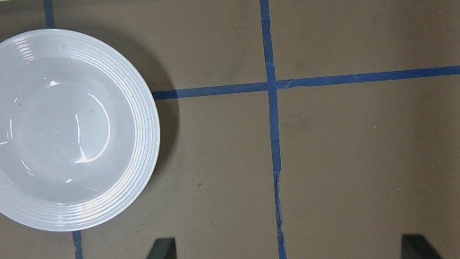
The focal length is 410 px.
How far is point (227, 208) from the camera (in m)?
0.50
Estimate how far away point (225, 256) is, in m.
0.51
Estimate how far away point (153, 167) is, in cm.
46.8
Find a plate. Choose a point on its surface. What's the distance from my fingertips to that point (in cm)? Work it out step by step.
Where the fingertips would meet: pixel (287, 252), depth: about 16.0 cm
Plate: pixel (63, 133), depth: about 47.7 cm
Forward = object depth - fingertip depth = 47.7 - 16.0 = 31.7 cm
Right of the fingertips: about -23.7 cm
Down from the fingertips: about -1.8 cm
Straight-line distance = sqrt(forward^2 + right^2 + down^2) = sqrt(31.7^2 + (-23.7)^2 + (-1.8)^2) = 39.6 cm
